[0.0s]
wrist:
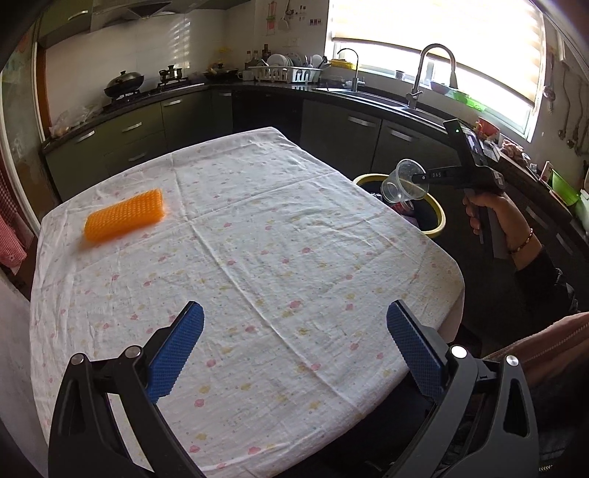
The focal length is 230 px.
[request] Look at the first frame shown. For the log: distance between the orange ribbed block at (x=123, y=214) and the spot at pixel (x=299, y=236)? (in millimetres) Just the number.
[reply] 256
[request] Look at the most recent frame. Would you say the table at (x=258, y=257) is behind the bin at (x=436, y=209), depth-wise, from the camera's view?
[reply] no
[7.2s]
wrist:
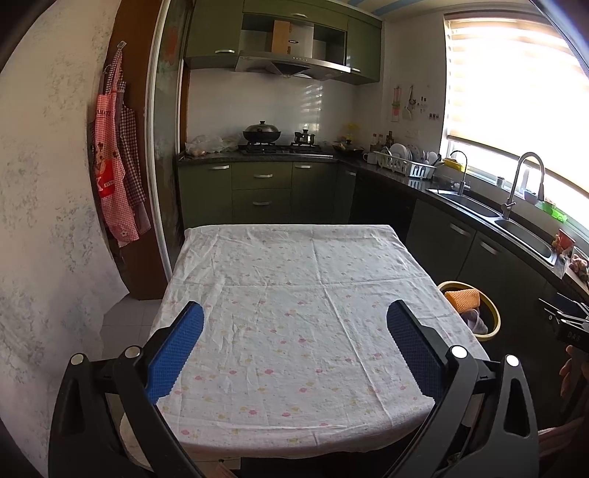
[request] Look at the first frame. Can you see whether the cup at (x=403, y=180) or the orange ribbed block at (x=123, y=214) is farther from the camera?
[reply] cup
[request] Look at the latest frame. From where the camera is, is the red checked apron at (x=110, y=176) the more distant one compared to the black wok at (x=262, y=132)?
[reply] no
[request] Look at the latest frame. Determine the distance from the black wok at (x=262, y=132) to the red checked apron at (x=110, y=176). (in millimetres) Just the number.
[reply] 1186
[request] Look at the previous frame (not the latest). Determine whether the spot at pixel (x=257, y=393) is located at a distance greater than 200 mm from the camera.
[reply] no
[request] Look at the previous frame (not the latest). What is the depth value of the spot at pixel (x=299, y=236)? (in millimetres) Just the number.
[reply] 282
